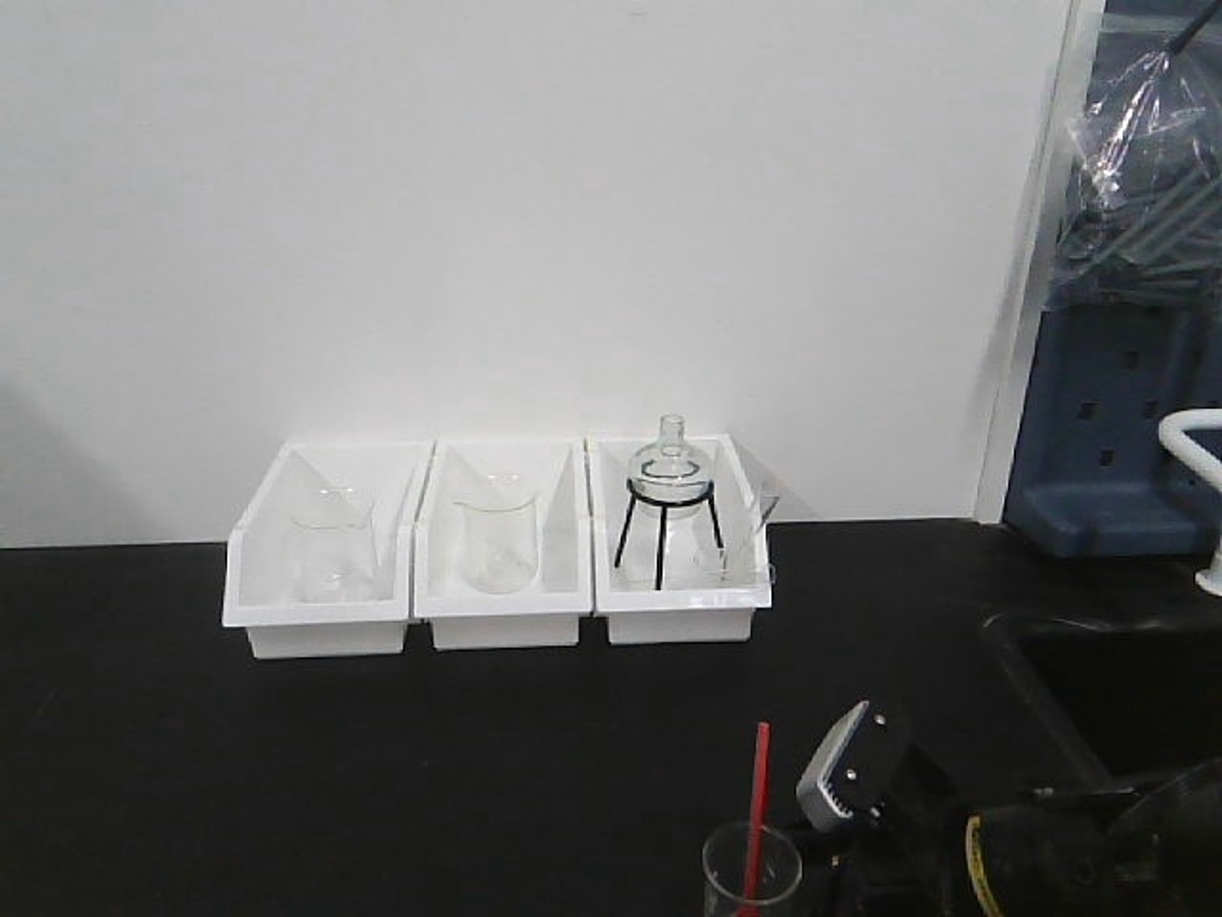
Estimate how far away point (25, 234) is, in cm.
87.6
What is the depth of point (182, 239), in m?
0.900
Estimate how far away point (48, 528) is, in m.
1.001
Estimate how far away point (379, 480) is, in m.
0.989
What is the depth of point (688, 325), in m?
0.961
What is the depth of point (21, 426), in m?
0.951
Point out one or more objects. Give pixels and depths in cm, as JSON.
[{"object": "clear plastic wrap", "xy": [1144, 201], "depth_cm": 85.7}, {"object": "blue pegboard drying rack", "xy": [1131, 344], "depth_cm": 96.6}, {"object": "round glass flask", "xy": [674, 482], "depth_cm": 90.2}, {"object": "white faucet pipe", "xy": [1173, 430], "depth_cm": 83.9}, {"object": "black wire tripod stand", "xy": [667, 501], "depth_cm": 86.8}]
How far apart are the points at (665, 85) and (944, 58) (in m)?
0.262
